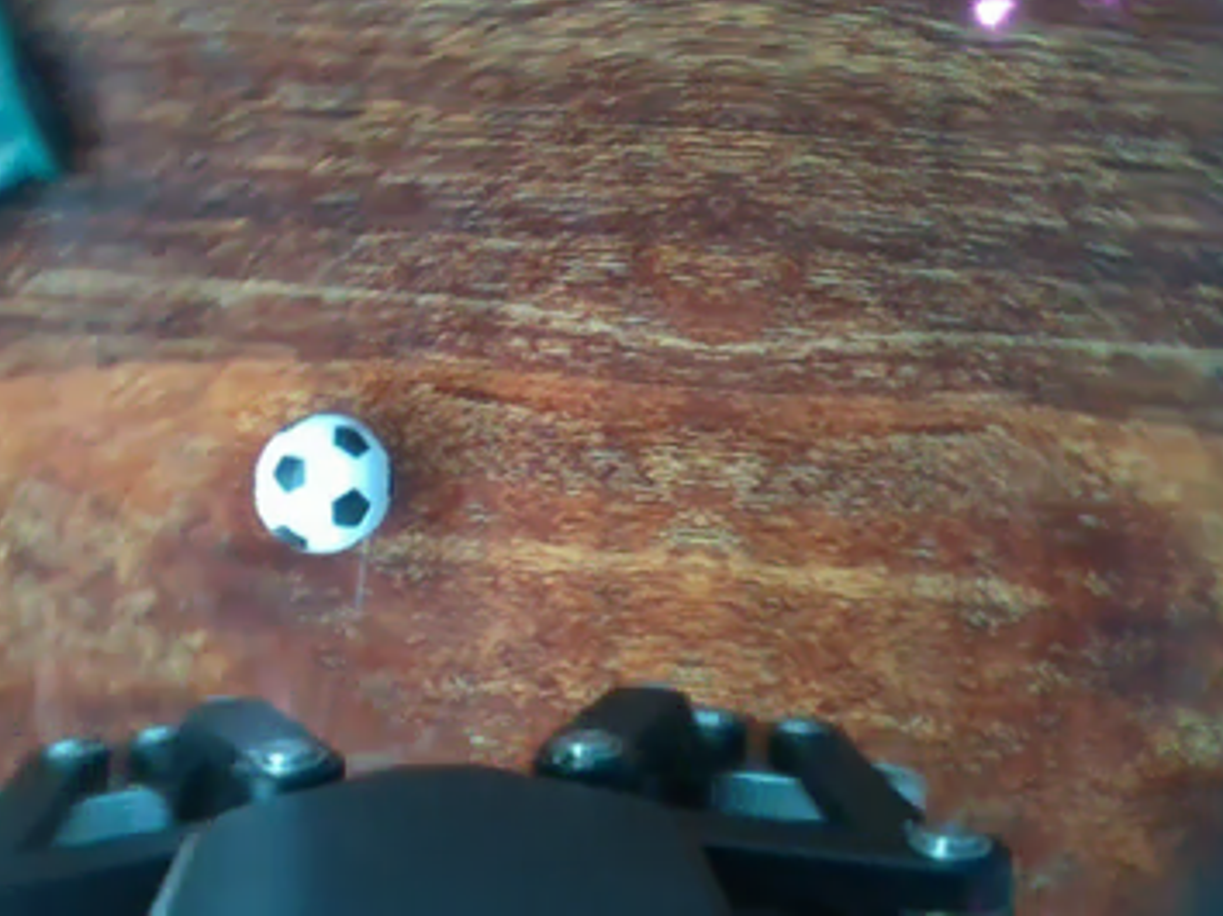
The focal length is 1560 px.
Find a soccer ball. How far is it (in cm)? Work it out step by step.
Location: (323, 464)
Opposite edges: (323, 416), (323, 551)
Apparent size = 551 - 416 = 135 px
True size ~ 3.4 cm
Distance = focal length * true size / apparent size = 1560 * 3.4 / 135 = 39.3 cm
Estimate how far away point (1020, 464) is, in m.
0.425
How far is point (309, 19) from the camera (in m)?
0.419
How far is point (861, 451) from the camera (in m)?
0.424
